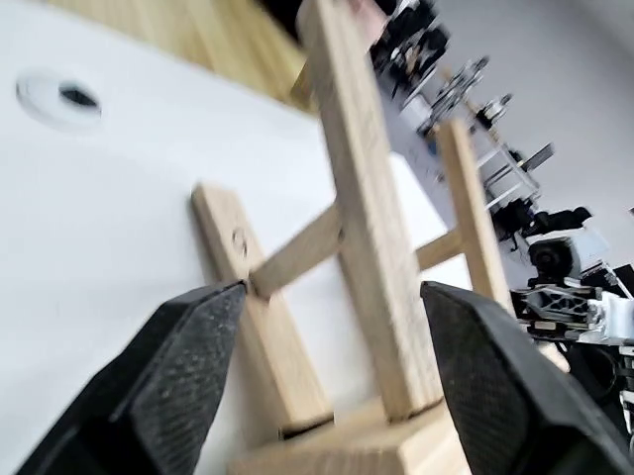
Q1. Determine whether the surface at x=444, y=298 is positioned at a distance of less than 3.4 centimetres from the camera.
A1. No.

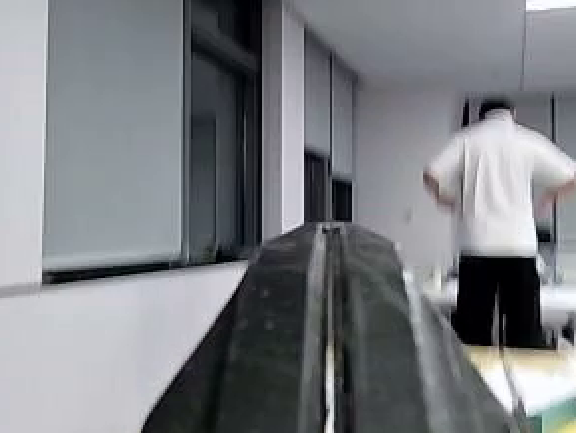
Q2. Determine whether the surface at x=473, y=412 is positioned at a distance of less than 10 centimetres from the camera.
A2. Yes.

